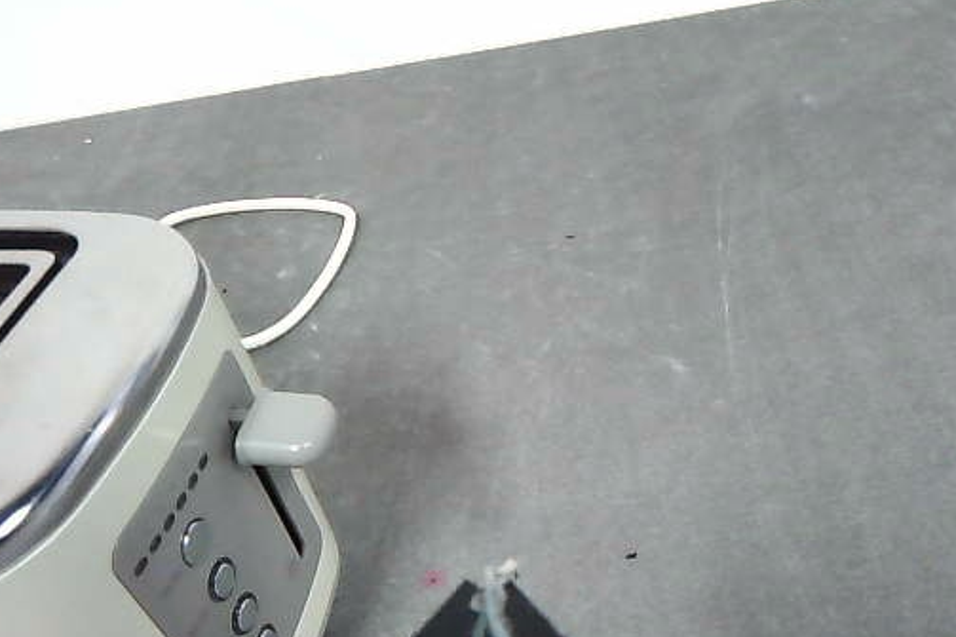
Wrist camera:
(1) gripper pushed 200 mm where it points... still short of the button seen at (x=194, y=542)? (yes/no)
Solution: No
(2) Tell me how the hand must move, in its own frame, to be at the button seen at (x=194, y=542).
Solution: Left: 9.1 cm, down: 5.1 cm and forward: 11.2 cm
